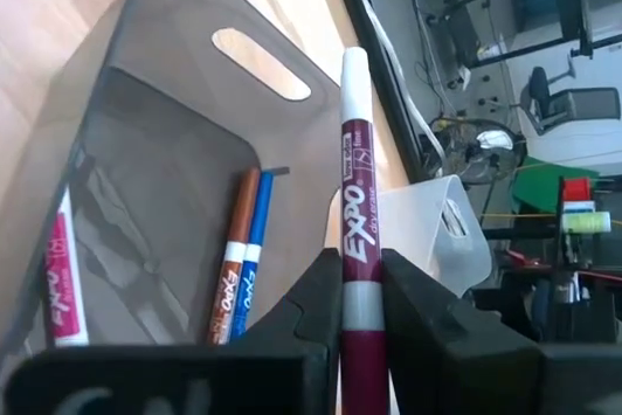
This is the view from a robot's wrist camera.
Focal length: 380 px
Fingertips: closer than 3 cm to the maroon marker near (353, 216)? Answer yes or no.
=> yes
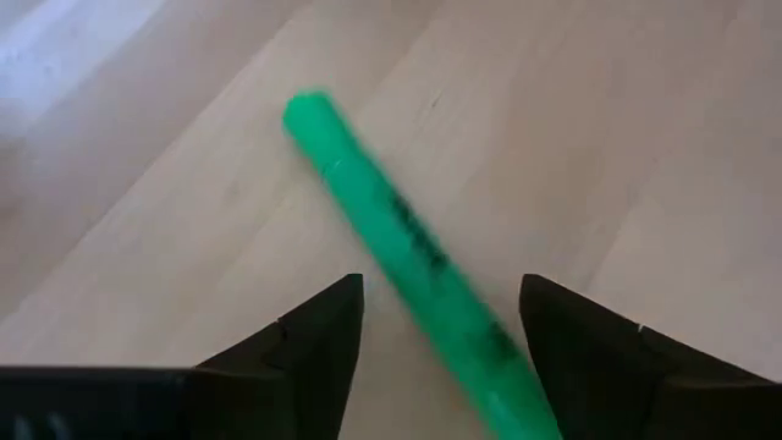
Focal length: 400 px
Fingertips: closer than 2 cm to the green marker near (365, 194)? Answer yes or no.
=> no
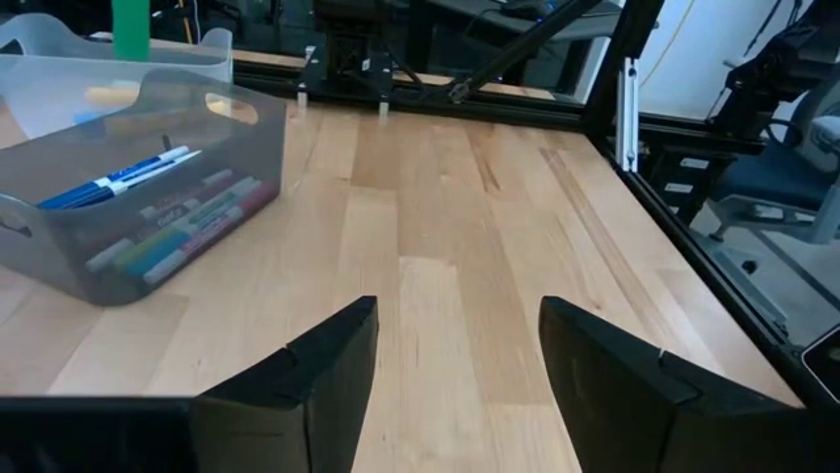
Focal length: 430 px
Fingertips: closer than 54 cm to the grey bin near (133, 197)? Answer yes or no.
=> yes
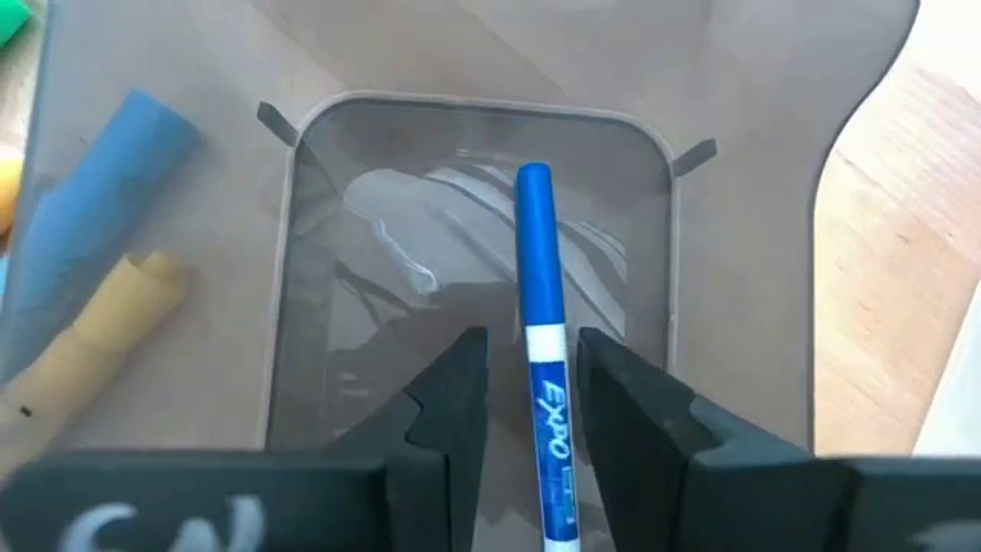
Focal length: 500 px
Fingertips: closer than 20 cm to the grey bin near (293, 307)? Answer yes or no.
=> yes
